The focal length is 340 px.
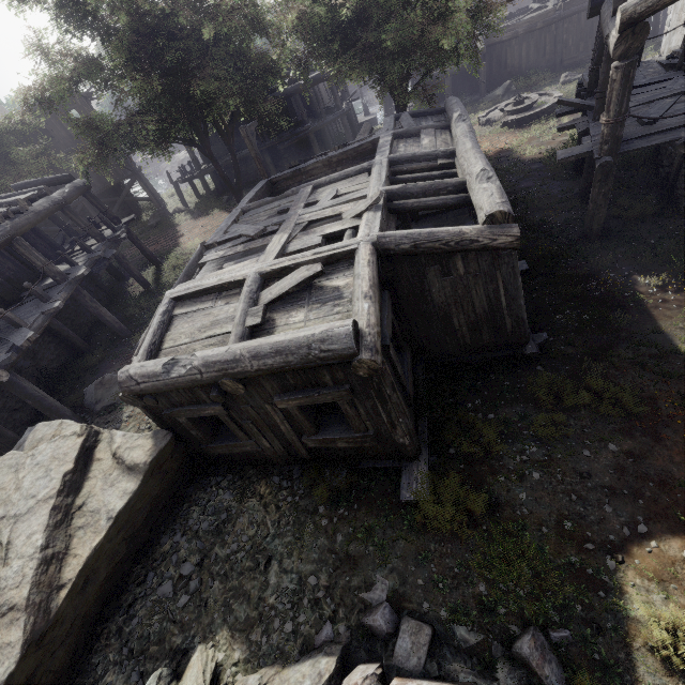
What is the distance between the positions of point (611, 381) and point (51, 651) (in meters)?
9.79

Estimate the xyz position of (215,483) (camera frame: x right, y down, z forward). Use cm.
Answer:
(-270, 299, 729)

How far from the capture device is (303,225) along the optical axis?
307 inches

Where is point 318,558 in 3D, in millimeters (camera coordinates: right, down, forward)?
(-392, 3515, 5582)

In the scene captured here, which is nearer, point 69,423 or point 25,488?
point 25,488

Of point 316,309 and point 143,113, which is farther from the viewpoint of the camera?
point 143,113

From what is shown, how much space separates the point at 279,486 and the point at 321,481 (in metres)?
0.94

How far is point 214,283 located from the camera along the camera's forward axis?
7.01 meters

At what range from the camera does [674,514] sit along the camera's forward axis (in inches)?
182

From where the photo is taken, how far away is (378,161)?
356 inches

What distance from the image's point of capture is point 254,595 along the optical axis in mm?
5457

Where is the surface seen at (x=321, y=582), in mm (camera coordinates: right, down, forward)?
(-323, 3719, 5301)

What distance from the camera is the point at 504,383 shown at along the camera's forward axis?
6.88m

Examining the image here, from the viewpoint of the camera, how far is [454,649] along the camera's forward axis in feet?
14.0

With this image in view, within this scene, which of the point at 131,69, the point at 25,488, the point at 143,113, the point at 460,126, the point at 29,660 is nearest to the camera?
the point at 29,660

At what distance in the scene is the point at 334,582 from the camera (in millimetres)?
5242

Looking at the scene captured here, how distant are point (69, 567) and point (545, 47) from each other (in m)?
34.8

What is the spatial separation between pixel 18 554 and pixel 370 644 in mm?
5253

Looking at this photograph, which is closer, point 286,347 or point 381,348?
point 286,347

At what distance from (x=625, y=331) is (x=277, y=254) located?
7229 millimetres

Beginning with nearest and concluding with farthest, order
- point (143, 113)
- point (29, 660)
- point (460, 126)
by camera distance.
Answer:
point (29, 660)
point (460, 126)
point (143, 113)

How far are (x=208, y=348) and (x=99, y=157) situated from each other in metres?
17.7

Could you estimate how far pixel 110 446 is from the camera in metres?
6.63
